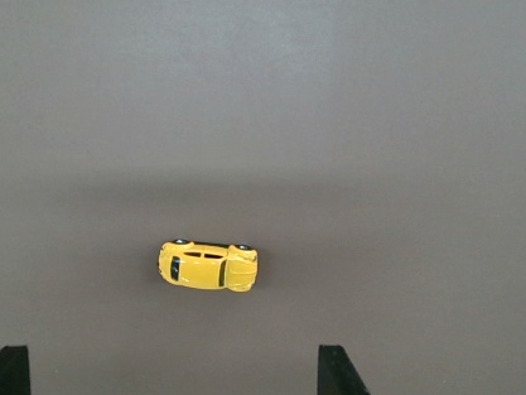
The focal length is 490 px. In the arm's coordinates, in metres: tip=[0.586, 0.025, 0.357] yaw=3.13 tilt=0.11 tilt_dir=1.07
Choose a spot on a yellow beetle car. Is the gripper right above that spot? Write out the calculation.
Yellow beetle car: pixel (197, 265)
Where the gripper would land: (213, 166)
Error right in the image ≈ -0.018 m
Error up in the image ≈ -0.096 m
Image right, in the arm's axes = (cos(yaw), sin(yaw)) = (cos(3.13), sin(3.13)) = (-1.000, 0.012)
Image up, in the arm's axes = (-sin(yaw), cos(yaw)) = (-0.012, -1.000)
Move = error right × image right + error up × image up = -0.018 × (-1.000, 0.012) + (-0.096) × (-0.012, -1.000) = (0.019, 0.096) m
Target = tip + move = (0.586, 0.025) + (0.019, 0.096) = (0.605, 0.121) m
Distance to move = √(0.019² + 0.096²) = 0.098 m
Lined up (within 0.02 m)? 0.098 ≥ 0.02, so no
